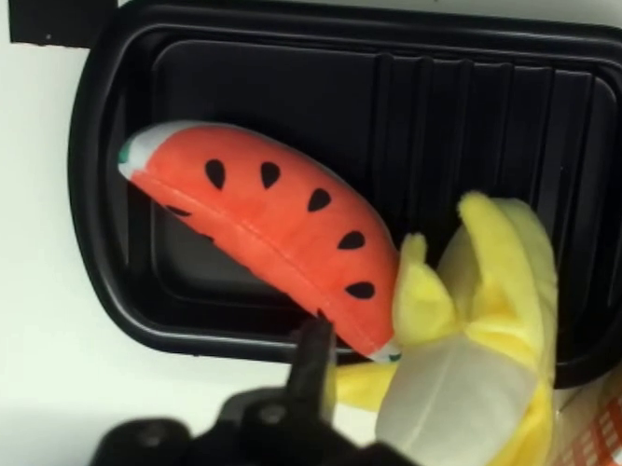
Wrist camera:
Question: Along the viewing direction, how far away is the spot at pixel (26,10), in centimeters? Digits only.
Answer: 32.8

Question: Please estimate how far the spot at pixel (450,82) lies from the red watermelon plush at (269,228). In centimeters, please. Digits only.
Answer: 10.3

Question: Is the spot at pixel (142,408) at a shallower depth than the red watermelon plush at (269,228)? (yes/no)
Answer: no

